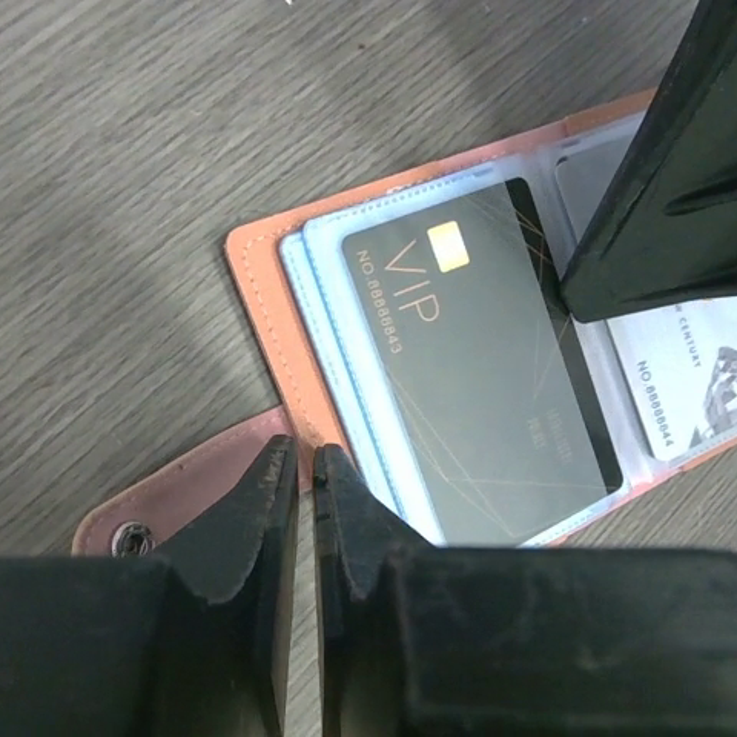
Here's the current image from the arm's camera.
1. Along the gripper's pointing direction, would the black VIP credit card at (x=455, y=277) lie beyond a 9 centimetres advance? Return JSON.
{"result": false}
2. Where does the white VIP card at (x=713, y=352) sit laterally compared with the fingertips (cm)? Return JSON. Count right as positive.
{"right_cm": 11.3}
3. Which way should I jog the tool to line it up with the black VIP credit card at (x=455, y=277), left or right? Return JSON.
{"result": "right"}
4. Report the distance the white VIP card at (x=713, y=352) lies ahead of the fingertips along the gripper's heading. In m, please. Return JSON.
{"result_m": 0.038}
